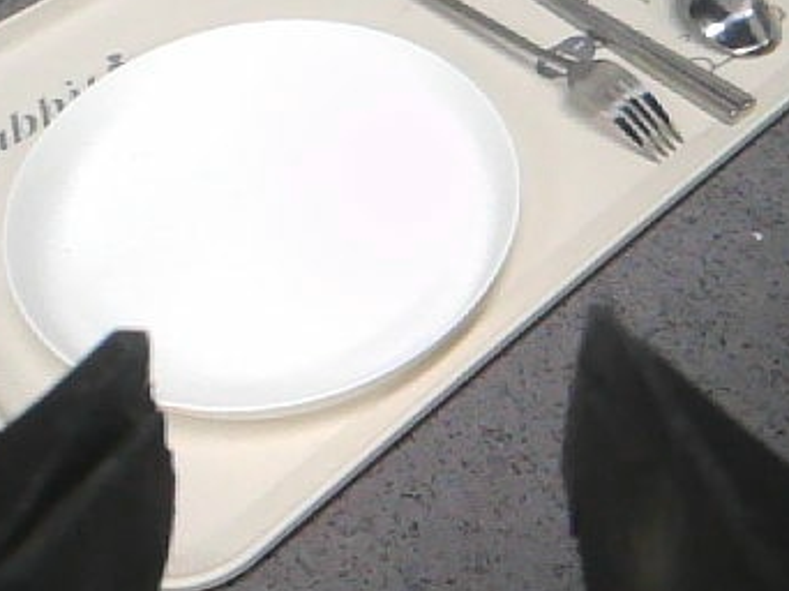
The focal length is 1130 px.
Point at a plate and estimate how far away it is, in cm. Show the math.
Location: (280, 197)
Edges: (8, 218), (515, 218)
Size in pixels = 515 - 8 = 507 px
Physical size ≈ 17.9 cm
Distance = focal length × physical size / size in pixels = 1130 × 17.9 / 507 = 39.9 cm
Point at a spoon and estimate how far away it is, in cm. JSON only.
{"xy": [723, 8], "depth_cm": 47.5}
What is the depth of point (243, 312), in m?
0.38
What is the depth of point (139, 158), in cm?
43.7
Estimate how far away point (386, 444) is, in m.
0.35
